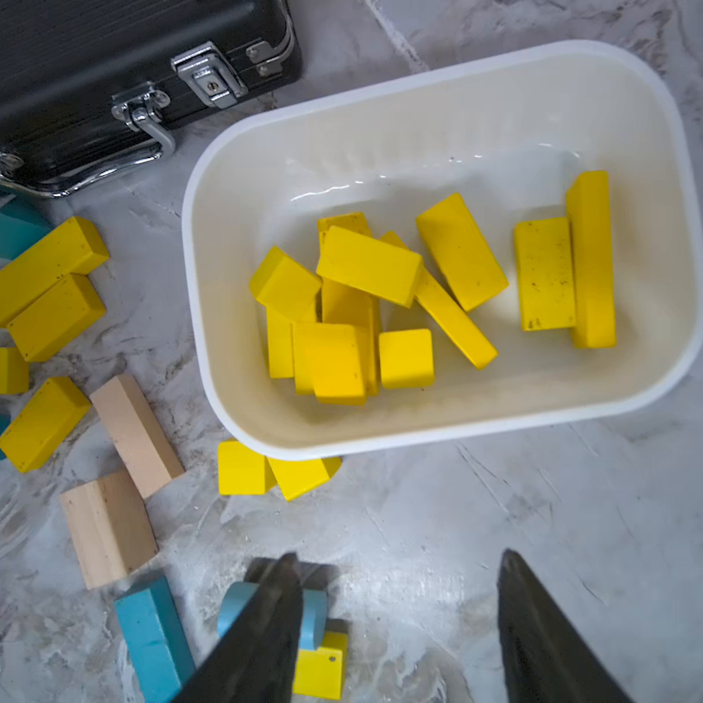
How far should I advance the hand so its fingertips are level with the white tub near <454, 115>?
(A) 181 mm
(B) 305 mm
A
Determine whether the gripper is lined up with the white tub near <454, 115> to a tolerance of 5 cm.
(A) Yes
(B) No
B
